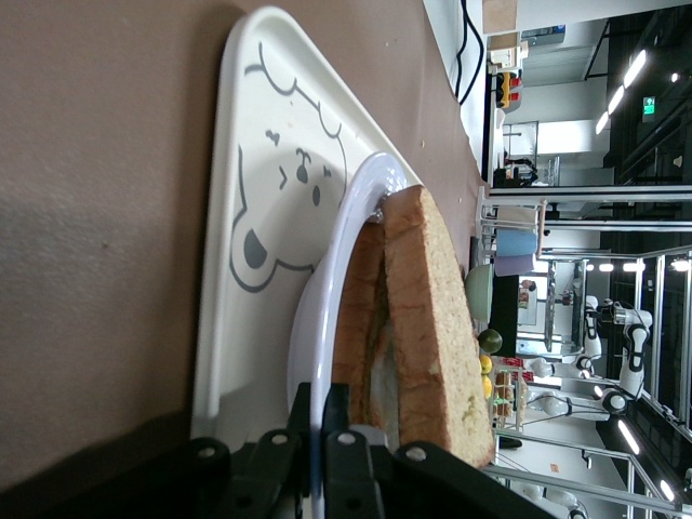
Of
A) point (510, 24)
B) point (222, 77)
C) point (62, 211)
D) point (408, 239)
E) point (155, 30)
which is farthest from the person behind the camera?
point (510, 24)

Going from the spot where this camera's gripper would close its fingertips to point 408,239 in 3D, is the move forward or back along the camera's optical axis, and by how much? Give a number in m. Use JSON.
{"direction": "forward", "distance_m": 0.025}

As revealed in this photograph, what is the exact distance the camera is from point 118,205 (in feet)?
0.376

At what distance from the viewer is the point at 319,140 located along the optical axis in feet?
0.734

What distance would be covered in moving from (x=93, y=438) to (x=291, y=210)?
12.1cm

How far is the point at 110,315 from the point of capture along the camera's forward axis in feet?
0.372

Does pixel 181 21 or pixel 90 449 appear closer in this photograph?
pixel 90 449

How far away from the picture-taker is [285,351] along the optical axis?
199 mm

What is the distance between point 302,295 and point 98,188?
0.102 metres

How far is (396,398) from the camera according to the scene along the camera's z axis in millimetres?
184

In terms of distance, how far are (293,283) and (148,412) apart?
91 mm

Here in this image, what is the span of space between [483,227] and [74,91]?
45.50 inches

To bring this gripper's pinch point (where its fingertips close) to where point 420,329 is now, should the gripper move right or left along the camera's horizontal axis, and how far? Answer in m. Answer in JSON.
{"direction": "right", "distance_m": 0.039}

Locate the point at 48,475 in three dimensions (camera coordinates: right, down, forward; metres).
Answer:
(-0.072, 0.051, 0.100)

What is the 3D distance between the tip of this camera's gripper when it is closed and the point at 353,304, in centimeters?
5.6

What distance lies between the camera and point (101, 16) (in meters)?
0.107

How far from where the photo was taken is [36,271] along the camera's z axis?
0.313 feet

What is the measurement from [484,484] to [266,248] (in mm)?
122

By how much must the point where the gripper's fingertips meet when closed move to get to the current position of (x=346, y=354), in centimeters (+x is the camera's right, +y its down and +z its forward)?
(0.9, -2.1, 2.7)

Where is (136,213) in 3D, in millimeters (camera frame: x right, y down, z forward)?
(-61, -15, 120)

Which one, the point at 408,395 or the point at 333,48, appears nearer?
the point at 408,395

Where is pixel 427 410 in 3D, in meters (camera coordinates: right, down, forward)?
(0.030, 0.056, 0.160)

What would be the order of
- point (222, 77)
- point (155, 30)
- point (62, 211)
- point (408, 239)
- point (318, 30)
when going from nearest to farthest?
point (62, 211)
point (155, 30)
point (222, 77)
point (408, 239)
point (318, 30)

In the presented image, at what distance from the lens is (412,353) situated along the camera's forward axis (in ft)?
0.554

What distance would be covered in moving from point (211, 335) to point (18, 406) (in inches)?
2.18

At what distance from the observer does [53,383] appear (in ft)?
0.328

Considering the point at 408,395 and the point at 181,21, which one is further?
the point at 408,395
